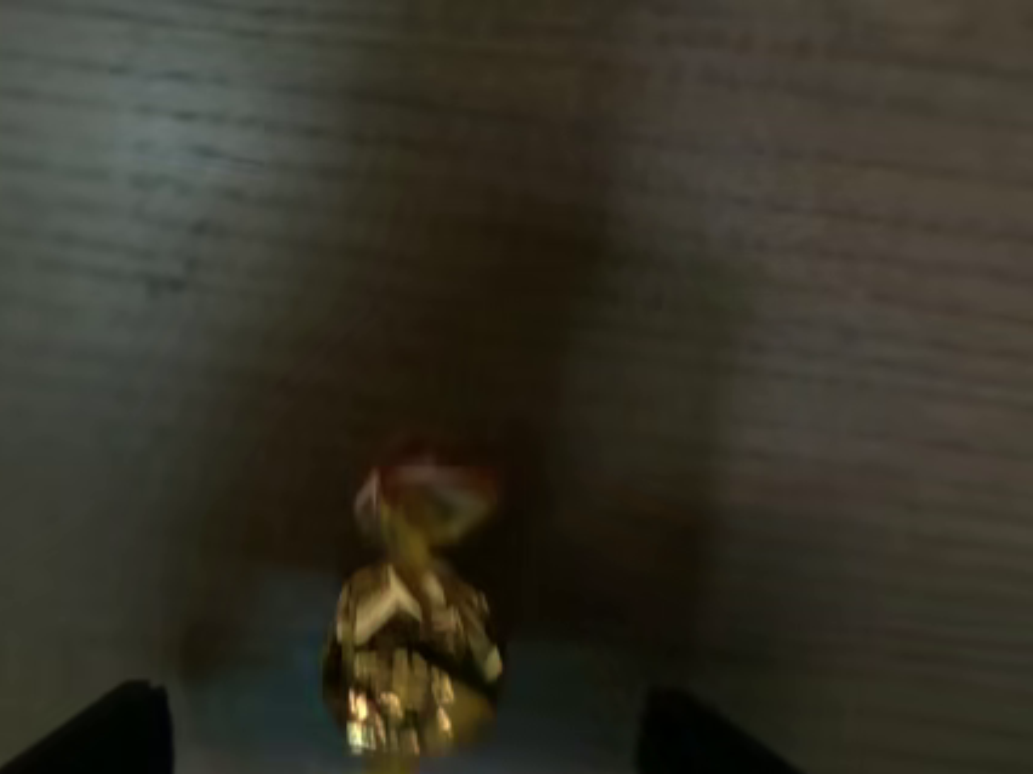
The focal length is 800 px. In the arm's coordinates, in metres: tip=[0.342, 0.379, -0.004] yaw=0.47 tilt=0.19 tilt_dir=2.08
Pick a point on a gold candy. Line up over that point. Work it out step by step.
Gold candy: pixel (413, 636)
Spot straight below the gripper: (417, 688)
Error right in the picture ≈ 0.000 m
Error up in the picture ≈ 0.013 m
Picture right, in the arm's axes = (cos(yaw), sin(yaw)) = (cos(0.47), sin(0.47)) = (0.892, 0.453)
Picture up, in the arm's axes = (-sin(yaw), cos(yaw)) = (-0.453, 0.892)
Move = error right * picture right + error up * picture up = 0.000 * (0.892, 0.453) + 0.013 * (-0.453, 0.892) = (-0.006, 0.012) m
Goal = tip + move = (0.342, 0.379) + (-0.006, 0.012) = (0.336, 0.391) m
Distance to move = sqrt((-0.006)^2 + 0.012^2) = 0.013 m
Lined up before moving (within 0.02 m)? 0.013 < 0.02, so yes
